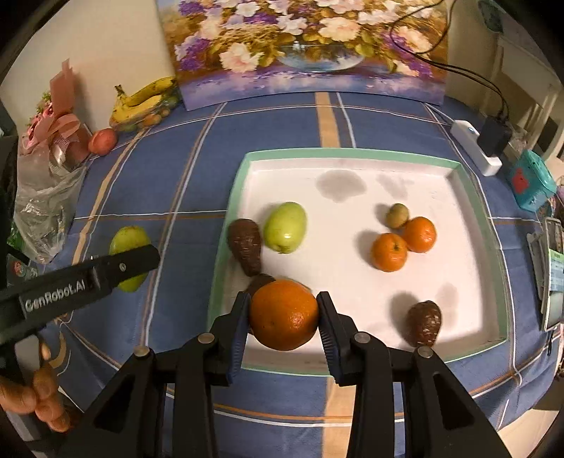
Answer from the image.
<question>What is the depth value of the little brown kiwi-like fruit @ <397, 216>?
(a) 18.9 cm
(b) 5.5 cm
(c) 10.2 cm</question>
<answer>a</answer>
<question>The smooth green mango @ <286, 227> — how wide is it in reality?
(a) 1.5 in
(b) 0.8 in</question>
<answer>a</answer>
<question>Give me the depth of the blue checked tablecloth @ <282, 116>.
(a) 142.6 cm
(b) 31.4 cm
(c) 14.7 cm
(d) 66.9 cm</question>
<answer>b</answer>
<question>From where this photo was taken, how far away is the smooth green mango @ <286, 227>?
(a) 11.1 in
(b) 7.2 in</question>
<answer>b</answer>
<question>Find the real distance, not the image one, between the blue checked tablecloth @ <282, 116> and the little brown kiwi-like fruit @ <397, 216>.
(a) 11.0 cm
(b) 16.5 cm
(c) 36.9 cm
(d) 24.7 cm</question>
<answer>d</answer>
